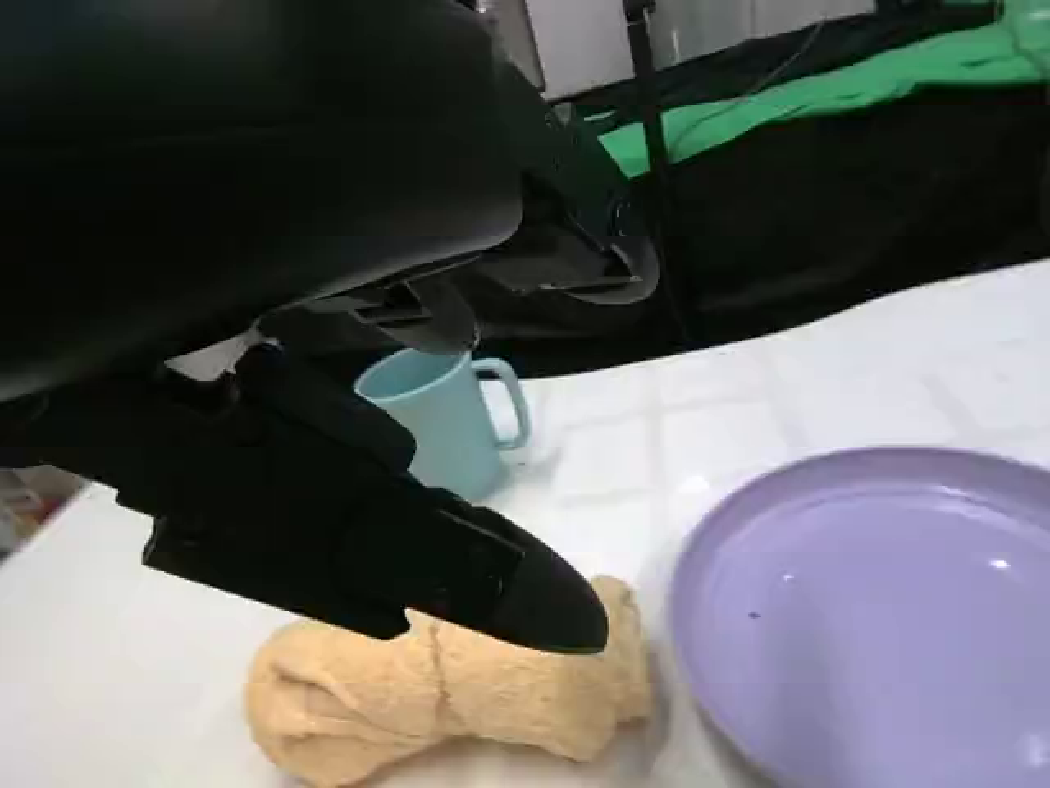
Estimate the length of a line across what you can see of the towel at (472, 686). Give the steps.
Real size ~ 17.1 cm
Edge pixels: (248, 721), (647, 660)
Size in the image = sqrt((647 - 248)**2 + (721 - 660)**2) = 404 px
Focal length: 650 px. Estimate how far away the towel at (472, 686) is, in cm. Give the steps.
Depth = focal length * real size / size in the image = 650 * 17.1 / 404 = 27.5 cm
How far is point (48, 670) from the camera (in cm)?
43.3
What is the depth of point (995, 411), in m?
0.37
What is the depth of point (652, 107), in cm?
78.1
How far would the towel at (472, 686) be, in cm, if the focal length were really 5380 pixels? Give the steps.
Depth = focal length * real size / size in the image = 5380 * 17.1 / 404 = 227.7 cm
